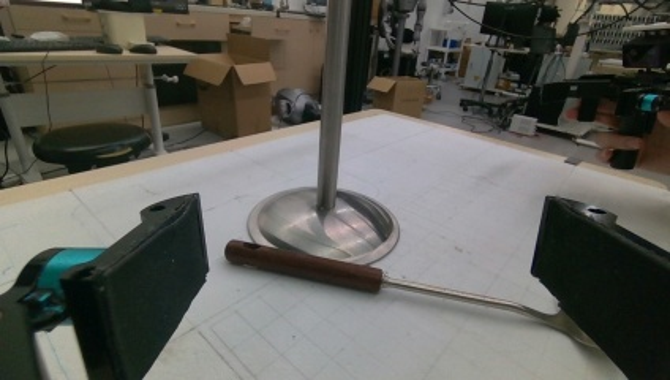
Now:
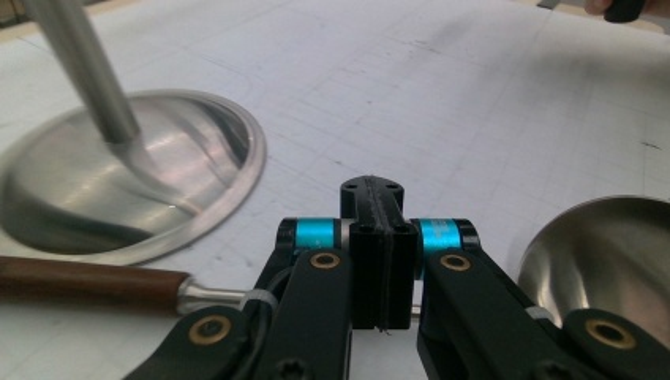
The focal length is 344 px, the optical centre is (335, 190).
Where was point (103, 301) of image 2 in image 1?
[339, 278]
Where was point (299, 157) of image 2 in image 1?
[419, 231]
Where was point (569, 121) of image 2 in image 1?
hidden
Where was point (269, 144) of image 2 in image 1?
[399, 223]
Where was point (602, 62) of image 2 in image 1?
[614, 201]
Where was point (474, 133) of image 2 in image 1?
[526, 232]
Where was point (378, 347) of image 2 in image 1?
[484, 321]
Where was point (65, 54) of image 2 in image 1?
[325, 162]
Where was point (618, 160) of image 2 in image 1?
hidden
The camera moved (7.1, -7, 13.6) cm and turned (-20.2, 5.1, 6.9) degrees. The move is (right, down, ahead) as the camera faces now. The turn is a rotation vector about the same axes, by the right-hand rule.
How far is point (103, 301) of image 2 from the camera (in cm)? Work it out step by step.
In image 1: (339, 278)
Lens distortion: small
Without the rotation = (339, 278) rotated by (20.2, -5.1, -6.9) degrees = (311, 156)
Disparity in x = 311 - 103 = 208 px
Pixels from centre = 311 - 335 = -24 px
Depth = (focal length · move right - pixels from centre · move ahead) / disparity = (344 · 7.1 - (-24) · 13.6) / 208 = (2442.4 - (-326.4)) / 208 = 2768.8 / 208 = 13.3 cm
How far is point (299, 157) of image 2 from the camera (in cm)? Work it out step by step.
In image 1: (419, 231)
Lens distortion: small
Without the rotation = (419, 231) rotated by (20.2, -5.1, -6.9) degrees = (386, 100)
Disparity in x = 386 - 299 = 87 px
Pixels from centre = 386 - 335 = 51 px
Depth = (focal length · move right - pixels from centre · move ahead) / disparity = (344 · 7.1 - 51 · 13.6) / 87 = (2442.4 - 693.6) / 87 = 1748.8 / 87 = 20.1 cm
